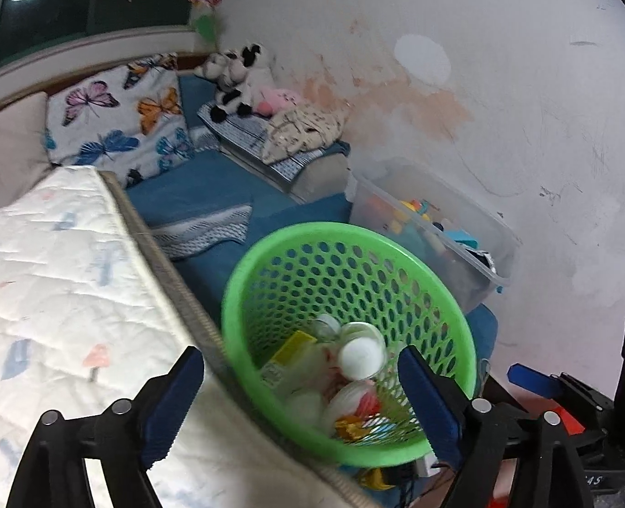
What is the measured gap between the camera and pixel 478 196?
732 mm

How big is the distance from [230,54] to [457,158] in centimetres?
109.7

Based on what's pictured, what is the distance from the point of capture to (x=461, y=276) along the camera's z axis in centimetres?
55.5

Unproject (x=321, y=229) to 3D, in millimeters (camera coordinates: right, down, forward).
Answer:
(11, -30, 337)

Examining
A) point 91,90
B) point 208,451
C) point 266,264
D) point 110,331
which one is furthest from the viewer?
point 91,90

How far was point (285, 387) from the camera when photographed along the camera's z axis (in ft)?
1.095

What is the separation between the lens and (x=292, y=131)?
2.865ft

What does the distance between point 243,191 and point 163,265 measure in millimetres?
735

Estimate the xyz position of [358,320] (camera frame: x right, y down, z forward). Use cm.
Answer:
(7.2, 10.2, 42.7)

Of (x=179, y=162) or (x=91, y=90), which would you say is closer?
(x=91, y=90)

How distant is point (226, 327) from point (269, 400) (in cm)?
6.7

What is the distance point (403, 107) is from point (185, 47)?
5.168 feet

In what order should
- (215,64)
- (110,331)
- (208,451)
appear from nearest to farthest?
(208,451)
(110,331)
(215,64)

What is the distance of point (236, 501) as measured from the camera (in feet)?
0.400

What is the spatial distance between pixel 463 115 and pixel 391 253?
61.4 cm

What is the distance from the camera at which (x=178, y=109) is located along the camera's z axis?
3.153 feet

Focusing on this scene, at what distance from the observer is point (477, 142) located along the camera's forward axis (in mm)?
670

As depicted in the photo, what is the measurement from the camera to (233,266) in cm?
67.6

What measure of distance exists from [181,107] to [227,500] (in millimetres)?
1258

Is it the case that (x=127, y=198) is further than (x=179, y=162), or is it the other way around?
(x=179, y=162)

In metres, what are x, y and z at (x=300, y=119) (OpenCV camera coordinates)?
(-0.037, -0.470, 0.901)

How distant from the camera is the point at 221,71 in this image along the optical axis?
101.9 cm

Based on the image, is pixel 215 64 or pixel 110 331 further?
pixel 215 64
